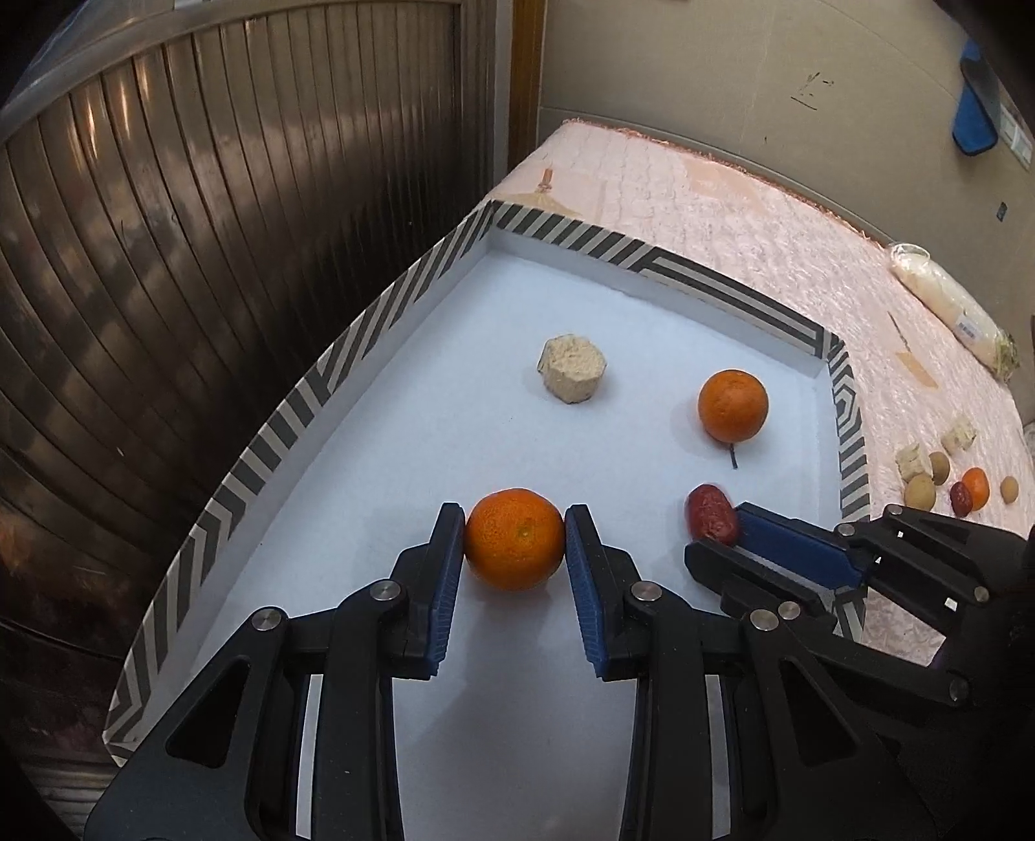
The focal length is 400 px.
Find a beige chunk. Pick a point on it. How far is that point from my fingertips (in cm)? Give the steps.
Where the fingertips would meet: pixel (510, 526), depth ≈ 13.1 cm
Beige chunk: pixel (573, 379), depth ≈ 16.1 cm
Ahead = object depth - fingertip depth = 16.1 - 13.1 = 3.0 cm
Right of the fingertips ≈ 2.6 cm
Down from the fingertips ≈ -5.2 cm
Straight-line distance = √(ahead² + right² + down²) = √(3.0² + 2.6² + (-5.2)²) = 6.5 cm
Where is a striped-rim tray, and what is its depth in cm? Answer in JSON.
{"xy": [311, 395], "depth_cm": 13.5}
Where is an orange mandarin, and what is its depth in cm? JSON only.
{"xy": [515, 539], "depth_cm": 10.8}
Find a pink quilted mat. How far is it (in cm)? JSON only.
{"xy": [712, 214], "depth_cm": 30.7}
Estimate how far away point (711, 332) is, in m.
0.204
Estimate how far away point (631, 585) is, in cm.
8.2
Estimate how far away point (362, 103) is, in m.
0.266
